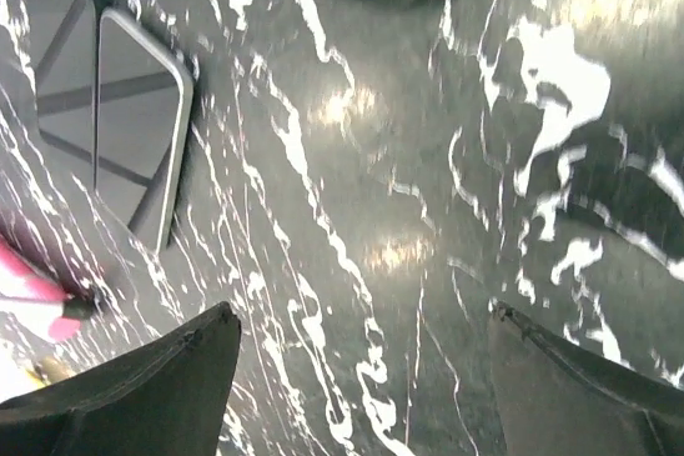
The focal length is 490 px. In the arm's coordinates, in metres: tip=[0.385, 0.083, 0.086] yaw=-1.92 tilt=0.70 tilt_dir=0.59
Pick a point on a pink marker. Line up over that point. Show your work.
Pink marker: at (40, 305)
Spot straight below the gripper: (463, 229)
Offset right in the picture ≈ -0.370 m
Offset up in the picture ≈ -0.156 m
Picture right, in the arm's axes = (cos(yaw), sin(yaw)) = (cos(-1.92), sin(-1.92)) = (-0.342, -0.940)
Picture up, in the arm's axes = (-sin(yaw), cos(yaw)) = (0.940, -0.342)
Move = offset right × picture right + offset up × picture up = -0.370 × (-0.342, -0.940) + (-0.156) × (0.940, -0.342) = (-0.020, 0.401) m
Goal = tip + move = (0.385, 0.083) + (-0.020, 0.401) = (0.365, 0.484) m
Distance to move = √((-0.020)² + 0.401²) = 0.401 m
Lined up before the move (within 0.02 m)? 0.401 ≥ 0.02, so no
